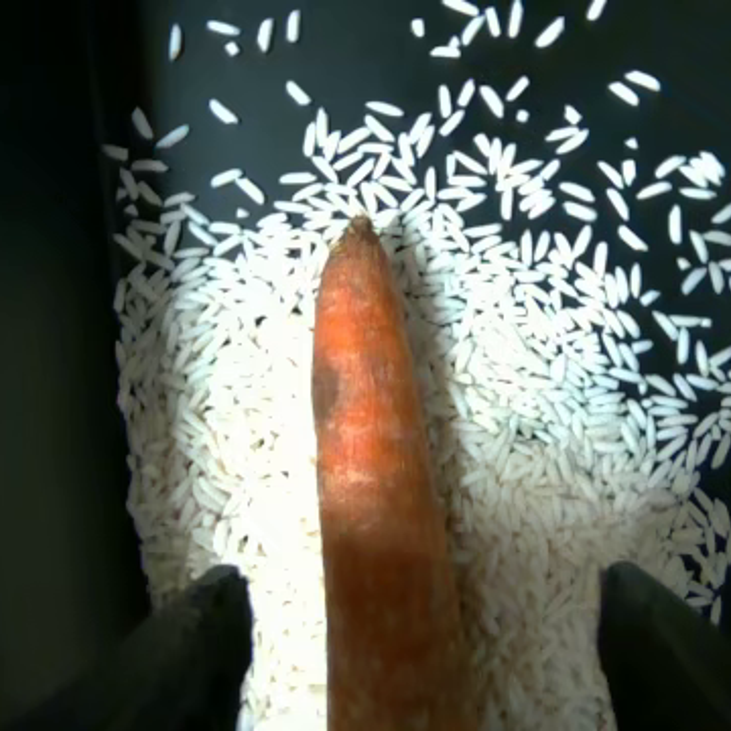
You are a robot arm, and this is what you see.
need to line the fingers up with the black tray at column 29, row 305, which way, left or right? Left.
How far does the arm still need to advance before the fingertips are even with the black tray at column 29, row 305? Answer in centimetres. 3.2 cm.
